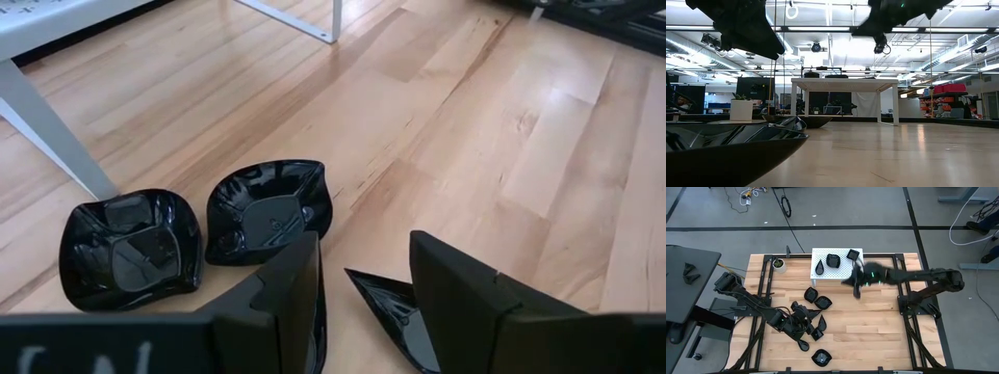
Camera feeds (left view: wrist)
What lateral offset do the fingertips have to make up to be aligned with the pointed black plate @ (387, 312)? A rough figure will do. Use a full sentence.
Seen from the wrist camera, the pointed black plate @ (387, 312) is offset from the fingertips by 2cm right.

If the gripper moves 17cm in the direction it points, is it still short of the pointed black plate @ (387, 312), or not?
No

